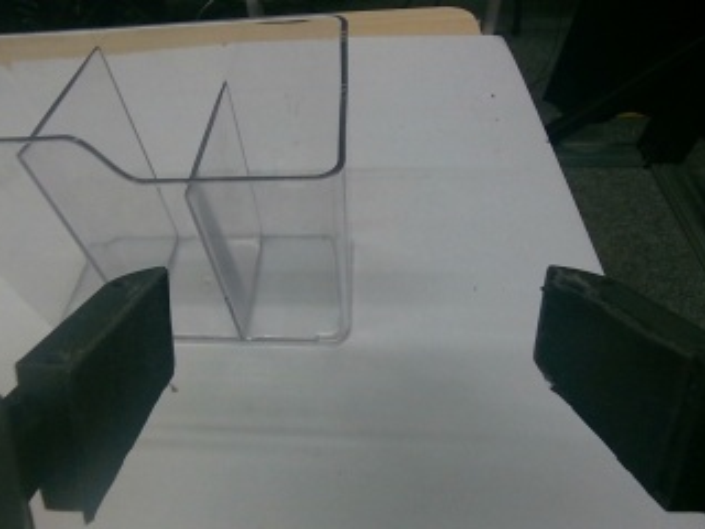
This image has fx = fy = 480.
If I'm looking through this camera, how far away is the spot at (x=651, y=80) in cm? Format: JSON Answer: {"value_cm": 110.2}
distance the spot at (x=651, y=80) and the spot at (x=510, y=256)
I need it in cm. Format: JSON Answer: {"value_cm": 113.2}
Need to know how much deeper the spot at (x=510, y=256) is than the spot at (x=225, y=470). I need it in cm. Format: JSON Answer: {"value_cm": 5.6}
Pick the farther one: the spot at (x=648, y=67) or the spot at (x=518, y=428). Format: JSON Answer: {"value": "spot at (x=648, y=67)"}
Does the gap between the lens and the spot at (x=377, y=452) exceed 33 centimeters? Format: JSON Answer: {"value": false}
Find the real distance, not the image one, between the spot at (x=573, y=157) and the spot at (x=225, y=470). I need it in cm. Format: JSON Answer: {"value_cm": 129.4}
Give the depth of the spot at (x=573, y=157) relative to the camera. I need it in cm. Format: JSON Answer: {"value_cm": 125.6}
